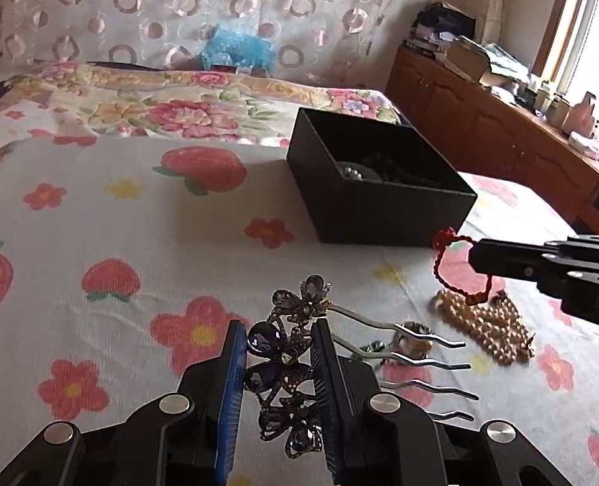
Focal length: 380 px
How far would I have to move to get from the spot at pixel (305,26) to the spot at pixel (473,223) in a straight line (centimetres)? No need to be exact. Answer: 194 centimetres
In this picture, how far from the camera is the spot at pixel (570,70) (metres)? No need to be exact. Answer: 1.57 metres
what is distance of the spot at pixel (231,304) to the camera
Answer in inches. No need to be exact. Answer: 9 inches
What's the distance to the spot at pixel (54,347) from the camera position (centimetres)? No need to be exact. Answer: 16 centimetres
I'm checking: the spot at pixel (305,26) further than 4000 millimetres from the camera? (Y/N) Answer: N
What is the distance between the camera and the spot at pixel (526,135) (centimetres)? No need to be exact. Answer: 136 centimetres
